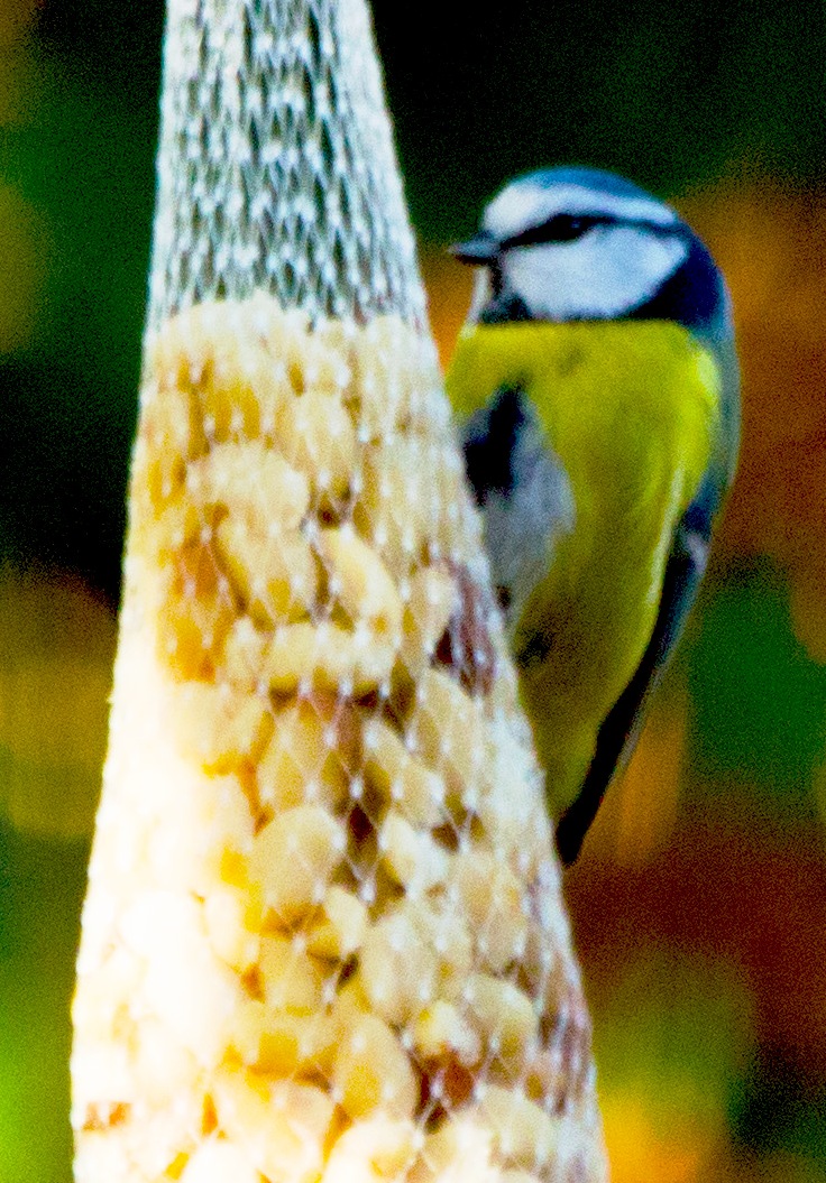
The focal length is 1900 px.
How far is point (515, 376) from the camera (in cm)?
23.9
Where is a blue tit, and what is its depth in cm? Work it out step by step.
Pixel: (593, 452)
Opposite edges: (569, 859), (593, 173)
Size in pixels = √((593 − 569)² + (859 − 173)²) = 686 px
Physical size ≈ 8.7 cm
Depth = focal length × physical size / size in pixels = 1900 × 8.7 / 686 = 24.1 cm
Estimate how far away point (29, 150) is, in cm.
25.5
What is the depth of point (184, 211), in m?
0.215
